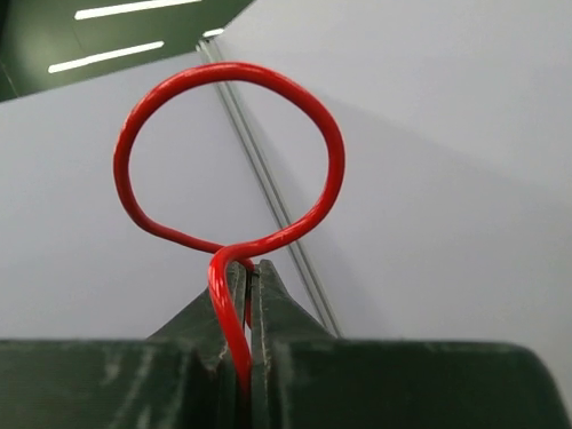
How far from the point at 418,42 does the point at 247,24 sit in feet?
1.22

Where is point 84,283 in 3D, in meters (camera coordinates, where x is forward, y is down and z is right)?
(0.778, 0.123, -0.361)

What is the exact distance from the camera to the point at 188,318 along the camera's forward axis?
3.59 inches

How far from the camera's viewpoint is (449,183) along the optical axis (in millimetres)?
720

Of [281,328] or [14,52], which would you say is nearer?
[281,328]

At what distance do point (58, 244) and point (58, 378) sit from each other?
2.728ft

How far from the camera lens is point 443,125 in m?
0.69

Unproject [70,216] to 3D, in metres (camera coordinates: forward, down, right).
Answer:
(0.786, 0.004, -0.391)

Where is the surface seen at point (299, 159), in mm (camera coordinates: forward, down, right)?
(933, -114, 26)

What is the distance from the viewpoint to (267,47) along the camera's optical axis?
876mm

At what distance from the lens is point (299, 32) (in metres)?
0.81

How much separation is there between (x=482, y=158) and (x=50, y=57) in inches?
135.53

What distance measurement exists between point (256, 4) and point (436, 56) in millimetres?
377

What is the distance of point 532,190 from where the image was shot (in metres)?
0.64

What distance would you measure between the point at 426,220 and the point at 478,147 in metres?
0.16

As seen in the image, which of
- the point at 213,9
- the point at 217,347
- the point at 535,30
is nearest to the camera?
the point at 217,347

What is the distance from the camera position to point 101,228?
0.81 metres

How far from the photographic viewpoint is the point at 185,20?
98.60 inches

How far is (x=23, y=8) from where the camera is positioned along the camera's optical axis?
3132 millimetres

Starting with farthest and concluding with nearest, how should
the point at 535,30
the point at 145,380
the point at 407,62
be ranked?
the point at 407,62 > the point at 535,30 > the point at 145,380

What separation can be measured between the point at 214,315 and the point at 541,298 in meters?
0.72

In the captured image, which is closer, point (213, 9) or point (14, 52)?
point (213, 9)

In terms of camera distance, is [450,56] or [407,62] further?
[407,62]
